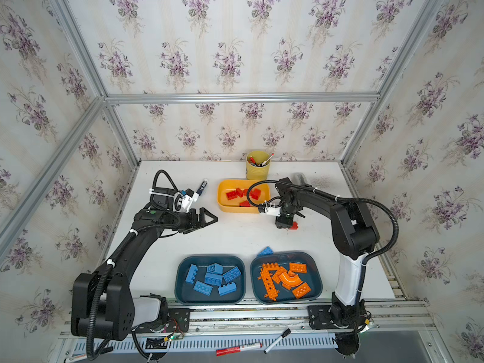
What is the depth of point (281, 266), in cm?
85.4
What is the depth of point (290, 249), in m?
0.917
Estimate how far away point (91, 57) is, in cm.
84.5
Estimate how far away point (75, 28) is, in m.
0.758
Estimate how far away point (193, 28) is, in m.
0.808
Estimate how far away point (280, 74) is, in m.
0.942
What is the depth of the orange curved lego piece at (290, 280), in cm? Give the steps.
Endpoints: (279, 276), (300, 283)
Real size ~ 7.9 cm
Size in pixels = sqrt((300 - 279)**2 + (283 - 276)**2) = 22 px
Focal length ~ 220 px
Distance = focal length * real size / size in pixels = 220 * 7.9 / 22 = 79.0 cm
